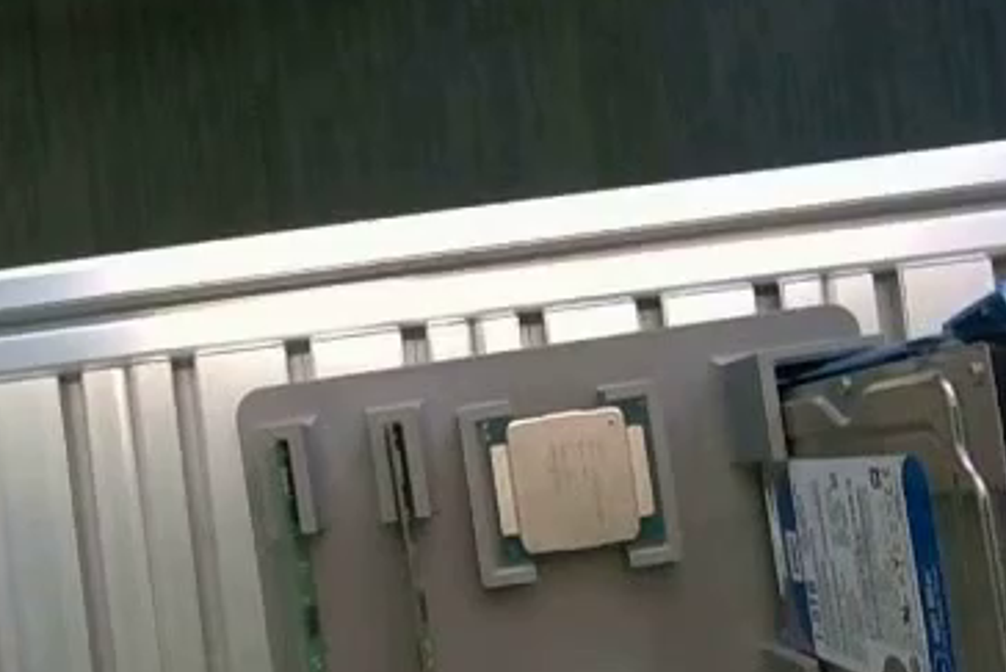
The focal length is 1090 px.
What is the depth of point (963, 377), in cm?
22.1
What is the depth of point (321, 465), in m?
0.365
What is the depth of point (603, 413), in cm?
34.7
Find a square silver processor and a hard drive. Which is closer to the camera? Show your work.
Square silver processor: at (570, 471), depth ~ 34.7 cm
Hard drive: at (957, 479), depth ~ 22.7 cm
Compare the depths: 22.7 < 34.7
Closer to the camera: hard drive
